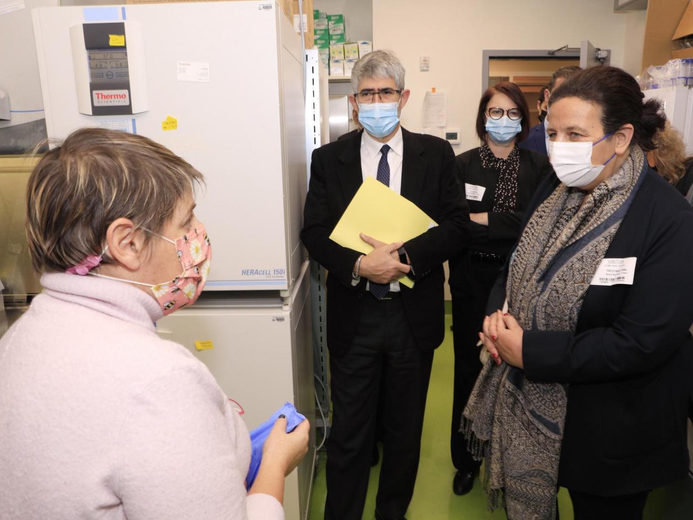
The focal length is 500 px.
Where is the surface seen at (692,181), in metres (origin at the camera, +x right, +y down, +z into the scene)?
(1.43, -0.33, 2.03)

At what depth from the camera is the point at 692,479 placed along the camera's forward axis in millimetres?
1803

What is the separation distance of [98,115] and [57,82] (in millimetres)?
148

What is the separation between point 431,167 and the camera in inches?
70.0

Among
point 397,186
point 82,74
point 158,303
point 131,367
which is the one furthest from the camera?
point 397,186

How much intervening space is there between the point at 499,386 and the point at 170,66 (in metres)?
1.35

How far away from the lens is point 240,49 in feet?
4.76

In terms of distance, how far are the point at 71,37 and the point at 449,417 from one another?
8.17ft

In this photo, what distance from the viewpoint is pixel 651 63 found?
3035mm

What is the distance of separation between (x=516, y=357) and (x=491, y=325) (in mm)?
132

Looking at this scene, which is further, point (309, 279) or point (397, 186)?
point (309, 279)

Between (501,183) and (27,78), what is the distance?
1909mm

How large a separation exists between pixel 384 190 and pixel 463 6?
137 inches

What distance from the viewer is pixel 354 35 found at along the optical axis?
14.9 feet

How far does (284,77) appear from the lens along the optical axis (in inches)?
61.4

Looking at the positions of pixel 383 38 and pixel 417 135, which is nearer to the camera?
pixel 417 135

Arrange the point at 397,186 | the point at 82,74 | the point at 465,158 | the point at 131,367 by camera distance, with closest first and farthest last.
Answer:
the point at 131,367
the point at 82,74
the point at 397,186
the point at 465,158

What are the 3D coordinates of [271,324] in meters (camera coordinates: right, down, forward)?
(-0.24, 0.21, 1.63)

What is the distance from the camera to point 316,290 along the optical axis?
228cm

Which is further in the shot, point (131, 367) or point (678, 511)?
point (678, 511)

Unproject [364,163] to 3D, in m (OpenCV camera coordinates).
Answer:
(0.07, -0.35, 1.83)

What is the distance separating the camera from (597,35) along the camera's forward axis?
436 centimetres

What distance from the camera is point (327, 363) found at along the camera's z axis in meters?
2.50
